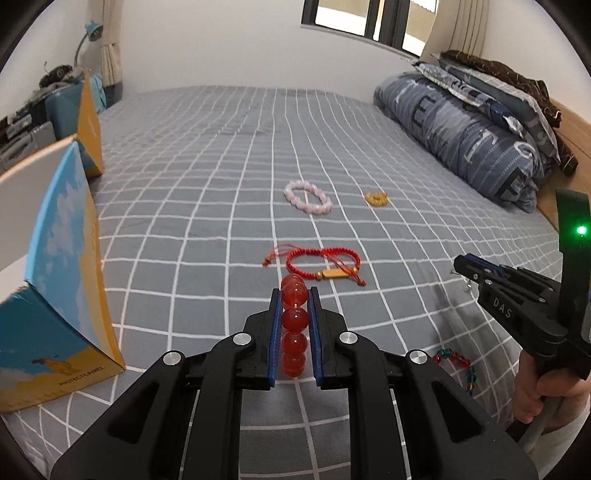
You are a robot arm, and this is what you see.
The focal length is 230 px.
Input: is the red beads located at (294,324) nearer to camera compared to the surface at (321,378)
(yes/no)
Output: No.
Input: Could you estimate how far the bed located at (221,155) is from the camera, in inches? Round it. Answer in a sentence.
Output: The distance from the camera to the bed located at (221,155) is 17 in.
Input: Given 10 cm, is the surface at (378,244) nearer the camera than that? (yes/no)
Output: No.
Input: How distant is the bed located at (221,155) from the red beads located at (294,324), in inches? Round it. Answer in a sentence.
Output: Going straight from the red beads located at (294,324) to the bed located at (221,155) covers 16 in.
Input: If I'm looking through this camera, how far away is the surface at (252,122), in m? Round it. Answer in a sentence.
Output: The surface at (252,122) lies at roughly 0.64 m from the camera.
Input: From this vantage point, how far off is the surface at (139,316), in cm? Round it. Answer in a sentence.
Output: In camera coordinates, the surface at (139,316) has a depth of 16 cm.
